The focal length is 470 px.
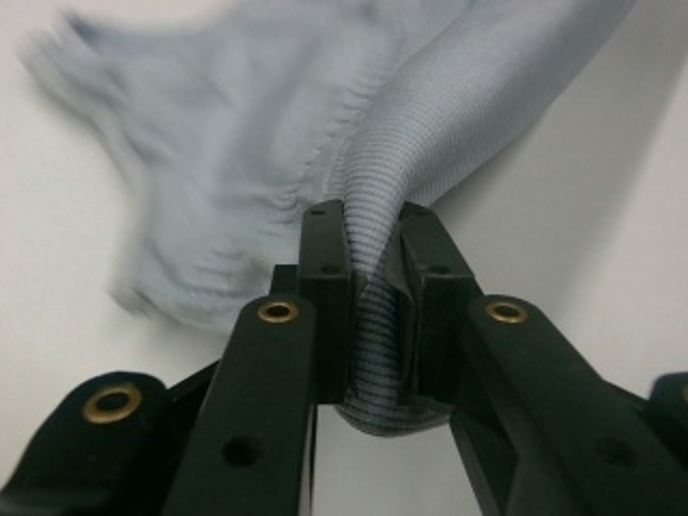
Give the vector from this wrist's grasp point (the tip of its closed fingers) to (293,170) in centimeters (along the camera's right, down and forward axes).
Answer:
(-2.3, -3.0, 8.0)

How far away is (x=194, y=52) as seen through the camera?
0.246 meters

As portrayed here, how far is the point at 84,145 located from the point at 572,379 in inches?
8.99

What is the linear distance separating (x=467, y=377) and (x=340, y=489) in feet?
0.249

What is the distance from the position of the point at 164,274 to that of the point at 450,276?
0.415 ft

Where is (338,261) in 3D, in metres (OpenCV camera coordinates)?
(-0.001, 0.001, 0.087)

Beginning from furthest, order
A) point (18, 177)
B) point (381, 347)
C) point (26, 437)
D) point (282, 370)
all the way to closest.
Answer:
point (18, 177) > point (26, 437) > point (381, 347) > point (282, 370)

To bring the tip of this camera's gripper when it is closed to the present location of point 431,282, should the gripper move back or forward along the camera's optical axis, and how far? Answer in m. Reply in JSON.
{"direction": "back", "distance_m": 0.026}

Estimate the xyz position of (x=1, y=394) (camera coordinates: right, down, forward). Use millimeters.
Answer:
(-116, 46, 154)

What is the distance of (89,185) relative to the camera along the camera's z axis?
0.203 m

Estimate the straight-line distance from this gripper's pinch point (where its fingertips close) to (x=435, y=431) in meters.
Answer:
0.071

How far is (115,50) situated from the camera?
0.252 metres

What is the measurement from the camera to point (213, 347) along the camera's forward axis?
6.27 inches

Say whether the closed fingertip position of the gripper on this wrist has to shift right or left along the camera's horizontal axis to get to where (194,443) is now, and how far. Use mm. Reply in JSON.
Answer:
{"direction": "left", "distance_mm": 19}

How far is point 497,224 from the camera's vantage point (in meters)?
0.179

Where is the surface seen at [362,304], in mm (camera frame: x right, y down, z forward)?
(4, 10, 97)

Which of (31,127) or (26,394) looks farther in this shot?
(31,127)

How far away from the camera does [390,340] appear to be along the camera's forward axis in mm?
94

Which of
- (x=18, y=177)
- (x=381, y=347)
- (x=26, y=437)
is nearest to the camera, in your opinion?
(x=381, y=347)

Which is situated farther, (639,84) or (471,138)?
(639,84)

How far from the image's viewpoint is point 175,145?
8.17 inches

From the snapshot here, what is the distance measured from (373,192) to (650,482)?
0.084 meters

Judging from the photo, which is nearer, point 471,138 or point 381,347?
point 381,347

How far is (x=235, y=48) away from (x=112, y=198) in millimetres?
103

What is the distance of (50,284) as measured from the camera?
17.6cm

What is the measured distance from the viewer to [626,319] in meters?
0.156

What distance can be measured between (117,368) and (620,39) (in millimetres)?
273
